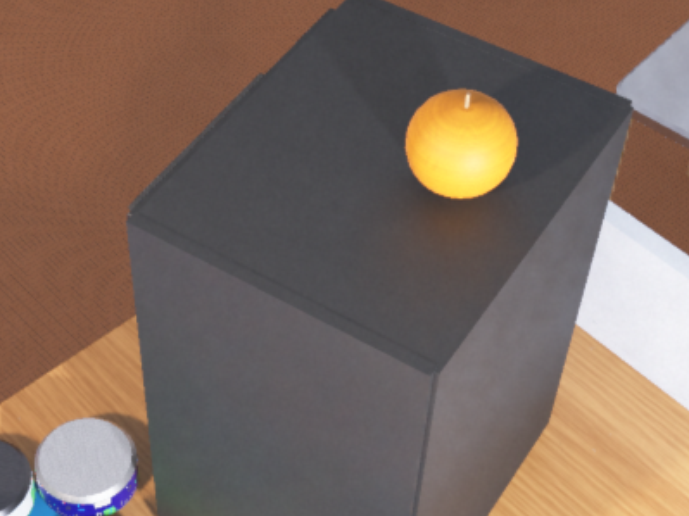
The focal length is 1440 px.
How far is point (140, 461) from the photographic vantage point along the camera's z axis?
1.212 meters

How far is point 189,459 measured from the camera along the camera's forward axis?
41.82 inches

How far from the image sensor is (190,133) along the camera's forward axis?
2800 mm

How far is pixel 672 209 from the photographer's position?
2718 mm

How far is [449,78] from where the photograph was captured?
3.259ft

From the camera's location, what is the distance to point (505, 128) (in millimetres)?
885

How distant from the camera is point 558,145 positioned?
0.954m

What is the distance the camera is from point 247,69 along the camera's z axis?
2929 mm
